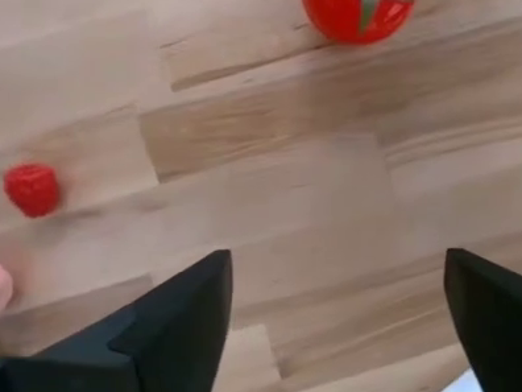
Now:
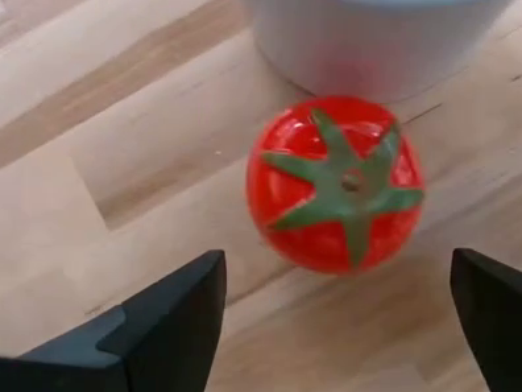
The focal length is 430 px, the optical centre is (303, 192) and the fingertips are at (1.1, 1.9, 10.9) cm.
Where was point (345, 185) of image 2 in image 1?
out of view
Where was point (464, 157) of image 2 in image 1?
[447, 4]
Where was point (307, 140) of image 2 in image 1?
out of view
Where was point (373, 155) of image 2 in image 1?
out of view
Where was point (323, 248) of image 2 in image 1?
[345, 11]
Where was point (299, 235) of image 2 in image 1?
out of view
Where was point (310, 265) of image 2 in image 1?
[332, 27]
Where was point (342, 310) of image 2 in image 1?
[338, 87]
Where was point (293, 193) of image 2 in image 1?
out of view
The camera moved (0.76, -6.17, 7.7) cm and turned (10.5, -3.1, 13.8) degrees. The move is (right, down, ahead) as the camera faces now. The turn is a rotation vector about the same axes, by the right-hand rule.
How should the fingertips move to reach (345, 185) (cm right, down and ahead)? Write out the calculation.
In image 1: out of view, so can't triangulate
Estimated depth ≈ 11.4 cm
Right of the camera = (x − centre x) × depth ÷ focal length = (345 − 303) × 11.4 ÷ 430 = 1.1 cm
Down from the camera = (y − centre y) × depth ÷ focal length = (185 − 192) × 11.4 ÷ 430 = -0.2 cm
From the fingertips = (right, down, depth) − fingertips = (1.1, -0.2, 11.4) − (1.1, 1.9, 10.9) = (0.0, -2.1, 0.5) cm
Is that point where the fingertips would close? maybe
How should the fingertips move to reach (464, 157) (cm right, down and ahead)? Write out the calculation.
In image 1: (447, 4)
Lens distortion: small
Without the rotation = (447, 4) rotated by (-10.5, 3.1, -13.8) degrees = (425, 60)
Disparity in y = 60 − 157 = -97 px
Pixels from centre = 60 − 192 = -132 px
Depth = (focal length × move down − pixels from centre × move ahead) ÷ disparity = (430 × (-6.17) − (-132) × 7.7) ÷ (-97) = (-2653.1 − (-1016.4)) ÷ (-97) = -1636.7 ÷ (-97) = 16.9 cm
Right of the camera = (x − centre x) × depth ÷ focal length = (464 − 303) × 16.9 ÷ 430 = 6.3 cm
Down from the camera = (y − centre y) × depth ÷ focal length = (157 − 192) × 16.9 ÷ 430 = -1.4 cm
From the fingertips = (right, down, depth) − fingertips = (6.3, -1.4, 16.9) − (1.1, 1.9, 10.9) = (5.2, -3.3, 6.0) cm
Is that point where the fingertips would close? no
